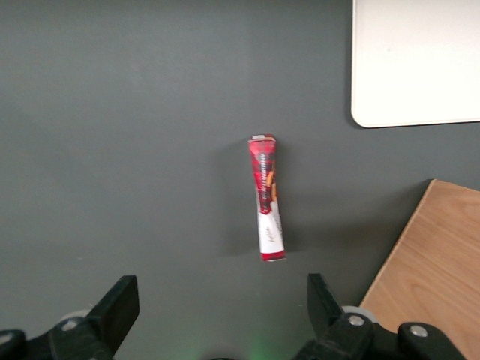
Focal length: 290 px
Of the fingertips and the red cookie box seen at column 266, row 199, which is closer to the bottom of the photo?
The fingertips.
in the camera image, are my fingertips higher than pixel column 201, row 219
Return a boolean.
False.
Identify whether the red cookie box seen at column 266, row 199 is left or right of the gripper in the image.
Right.
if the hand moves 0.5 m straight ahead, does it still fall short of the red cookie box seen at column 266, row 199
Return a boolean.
False
